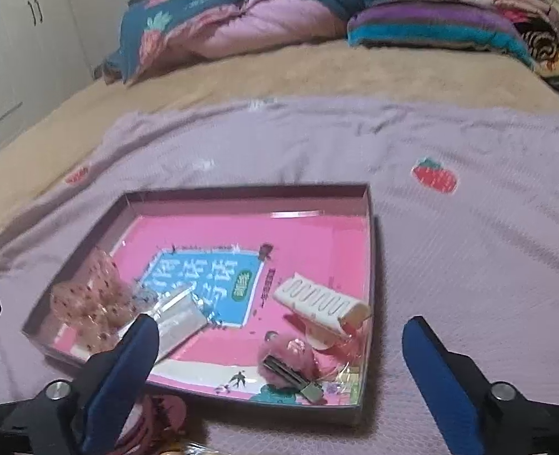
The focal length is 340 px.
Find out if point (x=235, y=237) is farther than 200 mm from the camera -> Yes
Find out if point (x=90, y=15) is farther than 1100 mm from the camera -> Yes
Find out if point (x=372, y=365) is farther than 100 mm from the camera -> Yes
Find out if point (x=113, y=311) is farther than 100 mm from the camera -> Yes
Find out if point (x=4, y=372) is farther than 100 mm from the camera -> Yes
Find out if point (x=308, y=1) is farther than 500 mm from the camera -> Yes
